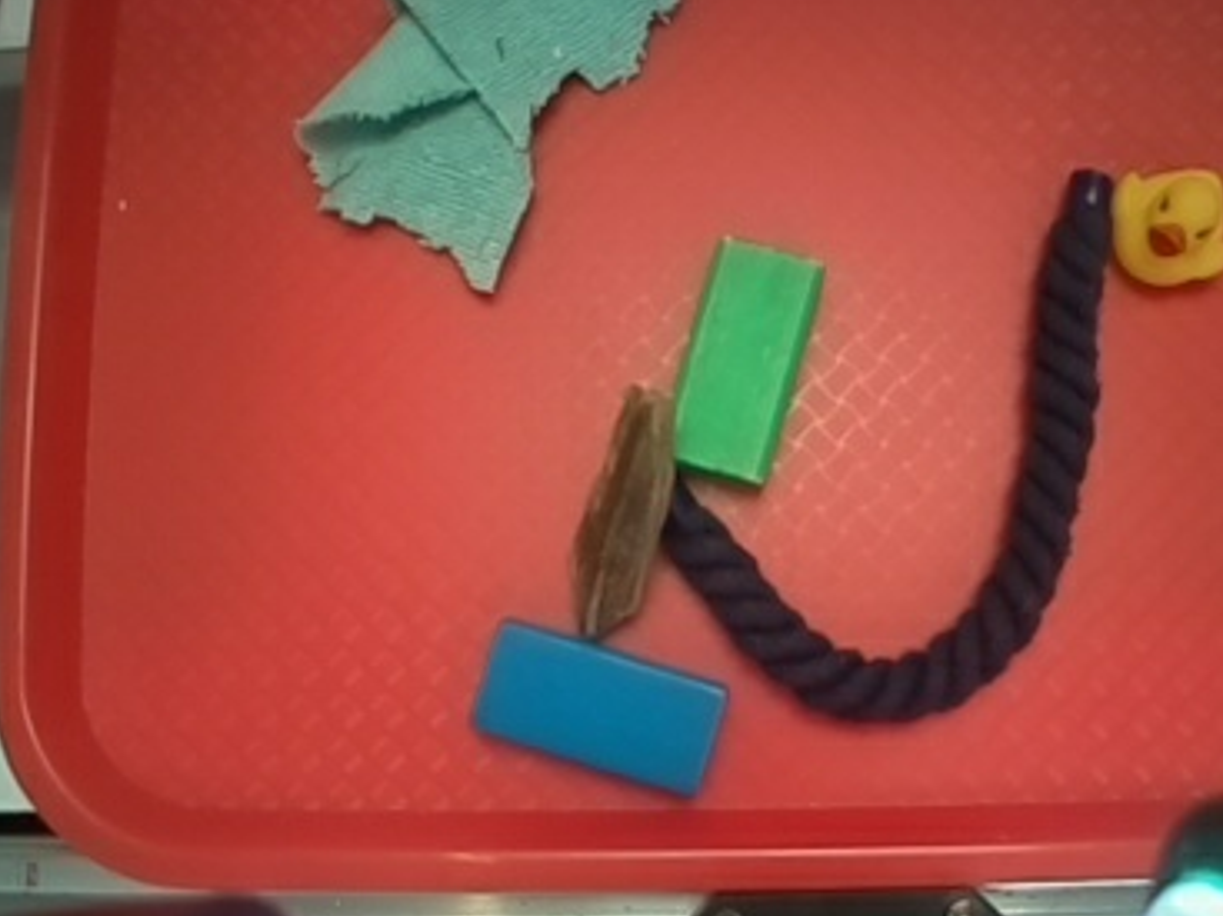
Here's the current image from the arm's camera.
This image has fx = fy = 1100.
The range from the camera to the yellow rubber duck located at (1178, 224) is 11.2in.
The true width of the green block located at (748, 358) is 1.2in.
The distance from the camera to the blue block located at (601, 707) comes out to 11.1in.
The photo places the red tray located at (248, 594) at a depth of 11.5in.
